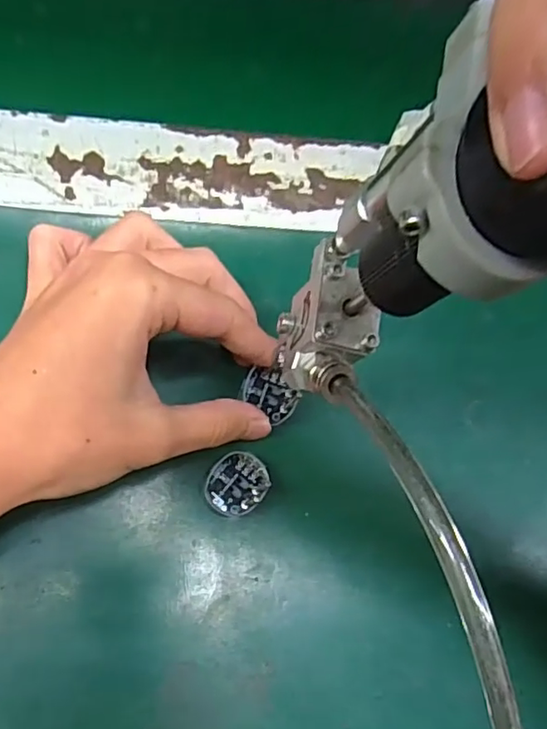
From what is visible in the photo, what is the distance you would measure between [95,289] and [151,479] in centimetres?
8.2

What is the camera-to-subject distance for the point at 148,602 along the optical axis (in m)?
0.213

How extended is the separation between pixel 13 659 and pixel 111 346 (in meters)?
0.133

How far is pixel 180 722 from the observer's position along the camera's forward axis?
7.81 inches

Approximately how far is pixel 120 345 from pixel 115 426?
27 millimetres

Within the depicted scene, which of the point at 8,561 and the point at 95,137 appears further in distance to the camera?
the point at 95,137

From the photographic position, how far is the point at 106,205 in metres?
0.273

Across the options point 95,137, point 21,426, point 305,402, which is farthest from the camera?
point 95,137

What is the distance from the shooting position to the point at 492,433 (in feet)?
0.943

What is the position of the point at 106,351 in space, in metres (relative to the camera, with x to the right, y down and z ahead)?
(-0.057, -0.003, 0.186)

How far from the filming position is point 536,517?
0.931ft

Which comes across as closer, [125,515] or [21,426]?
[21,426]

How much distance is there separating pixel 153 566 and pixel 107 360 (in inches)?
3.66

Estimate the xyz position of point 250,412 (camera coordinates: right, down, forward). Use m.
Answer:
(-0.011, 0.023, 0.239)

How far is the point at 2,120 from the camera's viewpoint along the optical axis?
273mm

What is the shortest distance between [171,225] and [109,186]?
3.3 cm

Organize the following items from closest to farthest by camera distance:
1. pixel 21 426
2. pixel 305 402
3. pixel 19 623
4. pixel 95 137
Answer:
pixel 21 426
pixel 19 623
pixel 305 402
pixel 95 137

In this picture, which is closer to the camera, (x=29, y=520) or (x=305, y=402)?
(x=29, y=520)

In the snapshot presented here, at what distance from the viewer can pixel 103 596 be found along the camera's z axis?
20.8 cm

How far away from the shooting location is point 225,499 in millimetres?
232

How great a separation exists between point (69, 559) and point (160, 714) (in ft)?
0.255

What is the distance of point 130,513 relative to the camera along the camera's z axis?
0.723 feet

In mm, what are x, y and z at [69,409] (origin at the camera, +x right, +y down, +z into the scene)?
(-69, 15, 178)
